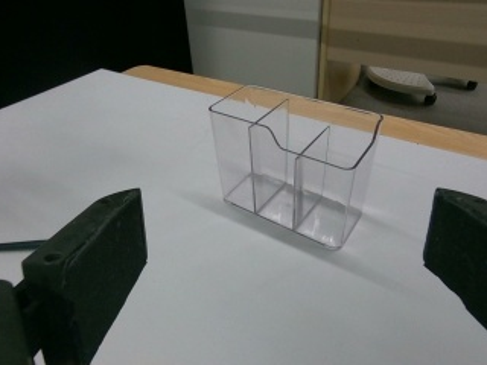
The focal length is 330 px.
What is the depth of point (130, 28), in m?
1.52
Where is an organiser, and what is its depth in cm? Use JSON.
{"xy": [294, 158], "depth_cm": 24.4}
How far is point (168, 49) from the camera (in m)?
1.61
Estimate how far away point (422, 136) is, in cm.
44.0
